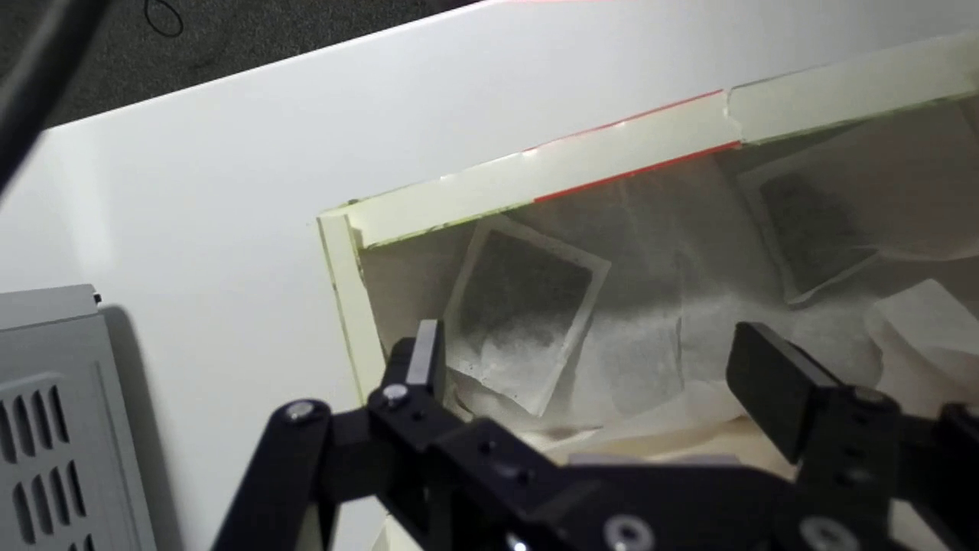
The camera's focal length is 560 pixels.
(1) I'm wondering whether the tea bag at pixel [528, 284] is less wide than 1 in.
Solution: No.
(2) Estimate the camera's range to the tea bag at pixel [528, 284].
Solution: 245 mm.
